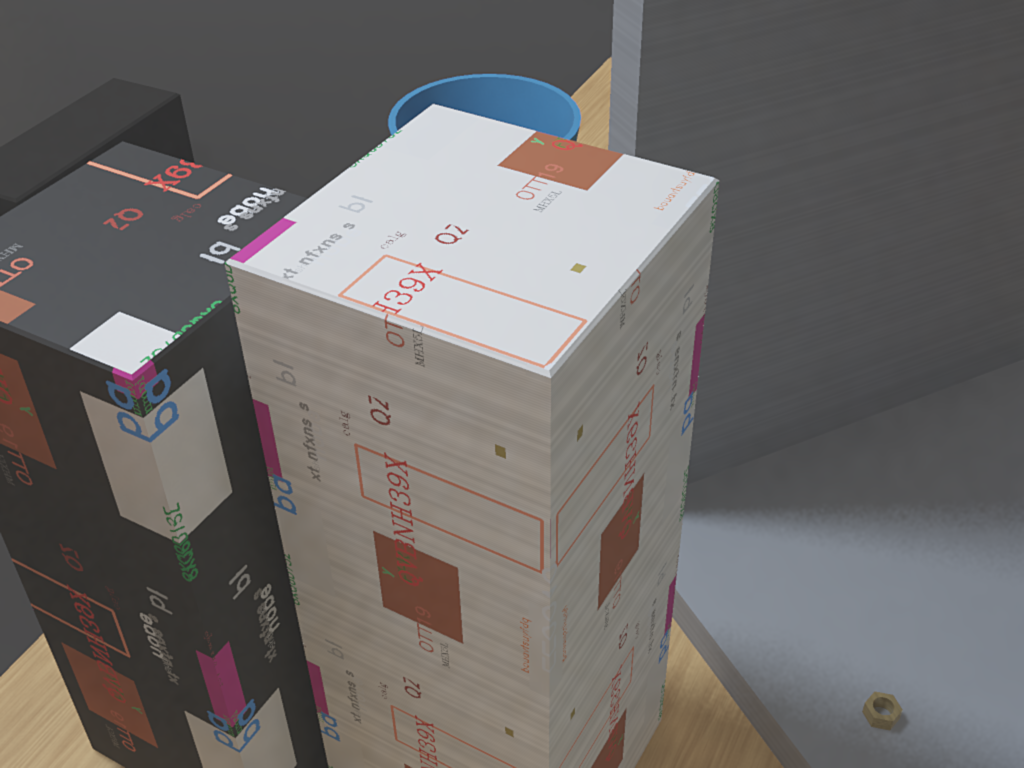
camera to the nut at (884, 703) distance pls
~36.6 centimeters
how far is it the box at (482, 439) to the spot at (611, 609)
~8.2 centimeters
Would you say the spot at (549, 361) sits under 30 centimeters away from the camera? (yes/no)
yes
